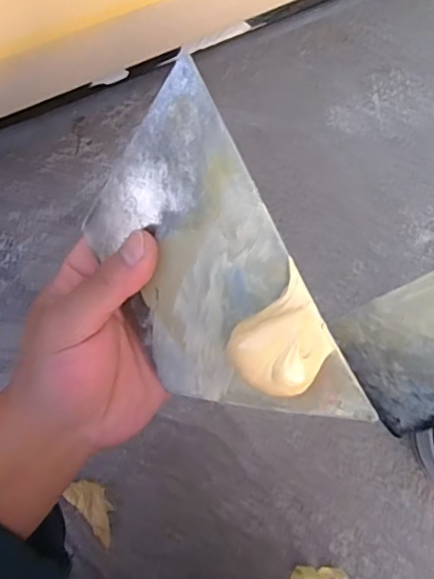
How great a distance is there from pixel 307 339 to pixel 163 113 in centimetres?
12.2

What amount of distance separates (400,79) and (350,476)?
0.58 m

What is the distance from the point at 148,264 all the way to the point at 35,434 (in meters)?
0.11

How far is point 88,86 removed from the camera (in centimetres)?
48.1

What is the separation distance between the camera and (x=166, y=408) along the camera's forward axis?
2.423 feet

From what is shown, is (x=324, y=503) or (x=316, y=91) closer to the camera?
(x=324, y=503)

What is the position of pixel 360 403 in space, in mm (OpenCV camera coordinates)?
(65, 50, 259)

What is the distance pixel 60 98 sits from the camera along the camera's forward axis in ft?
1.56

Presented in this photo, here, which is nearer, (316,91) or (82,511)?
(82,511)

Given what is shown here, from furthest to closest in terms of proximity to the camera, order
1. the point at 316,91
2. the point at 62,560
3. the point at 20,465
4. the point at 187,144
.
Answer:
the point at 316,91 > the point at 62,560 > the point at 20,465 > the point at 187,144

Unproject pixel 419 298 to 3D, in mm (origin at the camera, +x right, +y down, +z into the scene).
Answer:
(93, 4, 253)

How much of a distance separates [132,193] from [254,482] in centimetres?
53.6

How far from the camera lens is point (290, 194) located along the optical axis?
2.597 feet

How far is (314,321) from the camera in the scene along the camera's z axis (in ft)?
0.81

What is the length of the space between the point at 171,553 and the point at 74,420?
48.0cm

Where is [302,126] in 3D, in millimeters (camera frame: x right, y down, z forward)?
(132, -250, 821)

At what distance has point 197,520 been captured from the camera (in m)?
0.73

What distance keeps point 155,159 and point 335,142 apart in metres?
0.60

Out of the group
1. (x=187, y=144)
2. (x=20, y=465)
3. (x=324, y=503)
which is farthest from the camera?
(x=324, y=503)

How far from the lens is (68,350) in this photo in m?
0.28

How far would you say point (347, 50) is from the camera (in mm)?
843

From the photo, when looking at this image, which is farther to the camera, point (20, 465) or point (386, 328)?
point (20, 465)

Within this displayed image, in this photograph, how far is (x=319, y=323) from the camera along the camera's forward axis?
0.25 m
